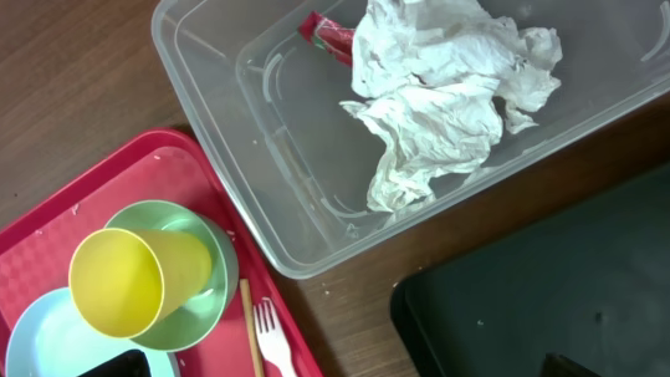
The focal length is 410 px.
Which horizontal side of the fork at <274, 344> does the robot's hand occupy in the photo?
Right

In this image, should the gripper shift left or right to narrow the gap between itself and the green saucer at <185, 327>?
Left

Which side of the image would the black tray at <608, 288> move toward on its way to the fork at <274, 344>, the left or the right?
Left

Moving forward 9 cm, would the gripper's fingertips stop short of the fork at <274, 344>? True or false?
True

